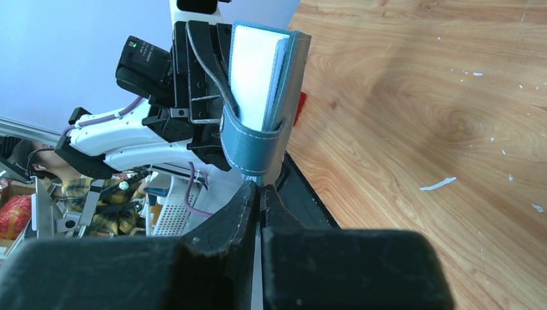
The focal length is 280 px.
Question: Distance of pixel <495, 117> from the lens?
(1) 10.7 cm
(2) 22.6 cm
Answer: 2

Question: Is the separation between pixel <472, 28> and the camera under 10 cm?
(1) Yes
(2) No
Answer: 2

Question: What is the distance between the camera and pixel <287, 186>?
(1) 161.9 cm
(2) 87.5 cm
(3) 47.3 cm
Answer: 3

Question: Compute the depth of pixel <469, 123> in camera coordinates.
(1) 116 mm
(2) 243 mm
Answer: 2

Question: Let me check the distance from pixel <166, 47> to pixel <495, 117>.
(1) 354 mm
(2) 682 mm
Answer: 2

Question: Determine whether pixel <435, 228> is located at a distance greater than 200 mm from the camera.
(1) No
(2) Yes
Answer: 2

